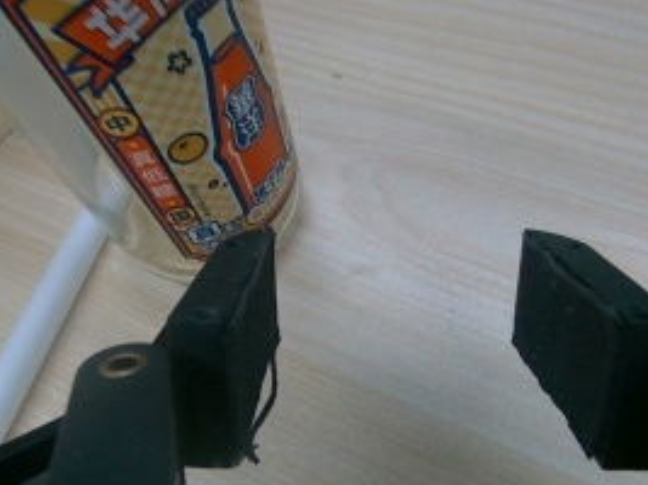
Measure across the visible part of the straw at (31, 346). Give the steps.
Actual size ≈ 1.1 cm
Endpoints: (11, 335), (45, 353)
Apparent size = √((45 - 11)² + (353 - 335)²) = 38 px
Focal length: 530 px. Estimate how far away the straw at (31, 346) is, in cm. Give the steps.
Depth = focal length × actual size / apparent size = 530 × 1.1 / 38 = 15.3 cm
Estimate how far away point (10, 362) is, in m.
0.153
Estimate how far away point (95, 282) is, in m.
0.174
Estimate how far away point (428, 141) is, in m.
0.194
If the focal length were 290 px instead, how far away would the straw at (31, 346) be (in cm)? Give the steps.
Depth = focal length × actual size / apparent size = 290 × 1.1 / 38 = 8.4 cm
